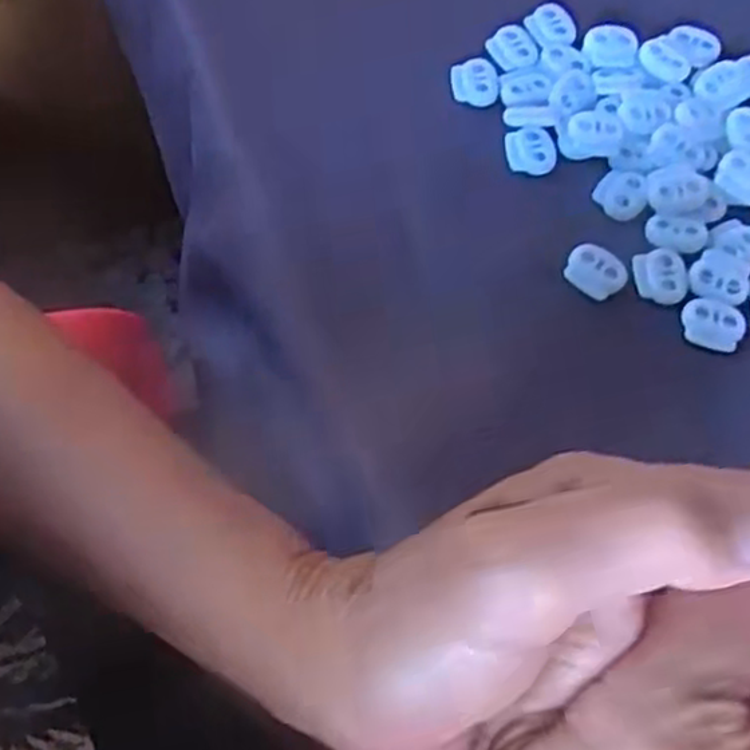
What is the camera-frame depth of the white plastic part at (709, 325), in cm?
32.9
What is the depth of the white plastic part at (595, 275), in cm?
33.7
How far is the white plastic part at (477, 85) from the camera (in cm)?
37.4
